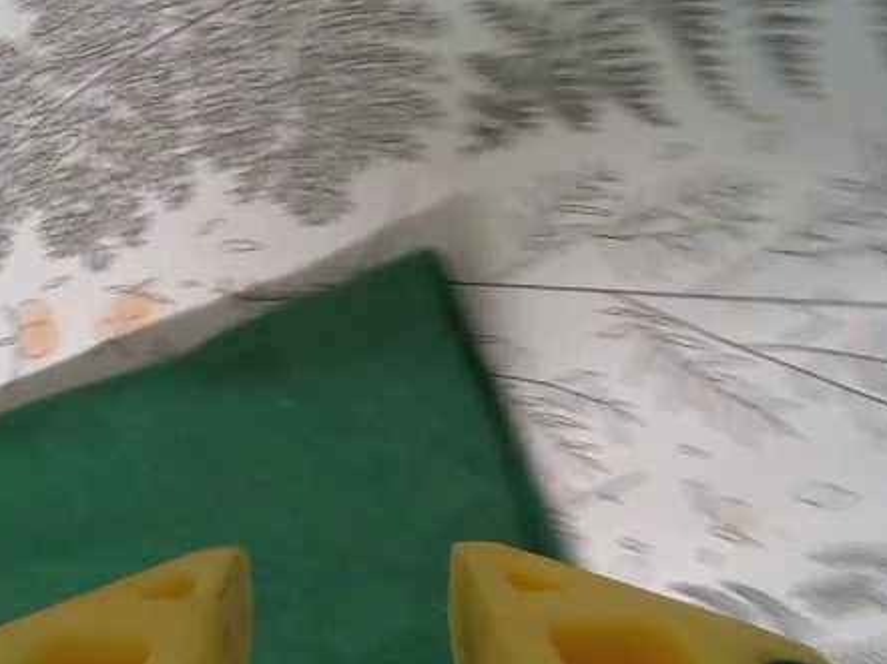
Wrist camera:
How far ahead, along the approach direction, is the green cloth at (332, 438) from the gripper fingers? 7.5cm
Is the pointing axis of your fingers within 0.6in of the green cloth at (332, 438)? no
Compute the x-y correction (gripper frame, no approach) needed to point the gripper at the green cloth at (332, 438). left 0.3cm, then down 3.4cm
